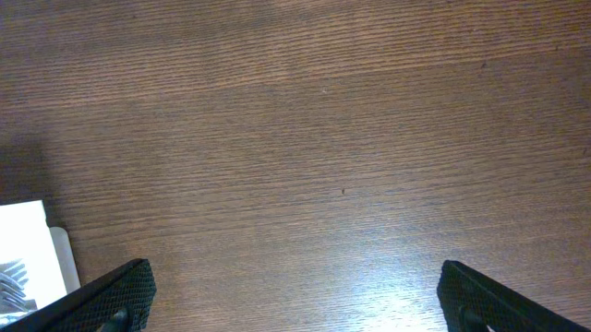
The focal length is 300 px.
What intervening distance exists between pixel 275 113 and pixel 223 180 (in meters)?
0.062

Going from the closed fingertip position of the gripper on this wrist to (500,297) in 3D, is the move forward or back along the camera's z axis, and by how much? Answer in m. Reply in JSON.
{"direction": "back", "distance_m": 0.027}

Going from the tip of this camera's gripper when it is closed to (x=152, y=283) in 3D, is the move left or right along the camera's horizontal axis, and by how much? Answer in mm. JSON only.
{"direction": "left", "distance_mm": 45}

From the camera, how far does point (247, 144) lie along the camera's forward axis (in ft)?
0.724

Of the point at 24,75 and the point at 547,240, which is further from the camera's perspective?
the point at 547,240

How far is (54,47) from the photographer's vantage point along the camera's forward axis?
0.210m

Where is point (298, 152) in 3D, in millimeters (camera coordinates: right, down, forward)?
(4, -9, 222)

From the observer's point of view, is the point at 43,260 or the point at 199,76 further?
the point at 199,76

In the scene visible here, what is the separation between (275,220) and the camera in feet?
0.745

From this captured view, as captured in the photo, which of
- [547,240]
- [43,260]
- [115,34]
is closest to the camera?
[43,260]

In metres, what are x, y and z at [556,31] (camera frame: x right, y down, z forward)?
(0.194, -0.098, 0.219)

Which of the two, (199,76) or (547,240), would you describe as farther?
(547,240)

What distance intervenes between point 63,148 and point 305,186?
0.180 meters

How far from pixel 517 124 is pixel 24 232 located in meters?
0.337

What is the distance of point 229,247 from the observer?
0.749ft

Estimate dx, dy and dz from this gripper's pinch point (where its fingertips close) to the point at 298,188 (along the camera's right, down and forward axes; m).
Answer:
(0.005, -0.017, 0.130)

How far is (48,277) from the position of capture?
0.175m

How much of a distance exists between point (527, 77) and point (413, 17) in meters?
0.098

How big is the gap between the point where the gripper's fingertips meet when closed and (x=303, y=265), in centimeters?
14.3

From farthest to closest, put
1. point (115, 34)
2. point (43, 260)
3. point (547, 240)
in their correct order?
1. point (547, 240)
2. point (115, 34)
3. point (43, 260)

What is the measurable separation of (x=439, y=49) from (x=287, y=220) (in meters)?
0.169

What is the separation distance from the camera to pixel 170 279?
23.0cm

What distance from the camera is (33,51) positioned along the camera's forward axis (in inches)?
8.26

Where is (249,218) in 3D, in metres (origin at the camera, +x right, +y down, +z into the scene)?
(-0.032, 0.040, 0.226)

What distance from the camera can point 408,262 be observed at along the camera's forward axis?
0.766ft

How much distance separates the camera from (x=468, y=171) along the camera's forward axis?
0.228m

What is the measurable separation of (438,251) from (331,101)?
0.143 m
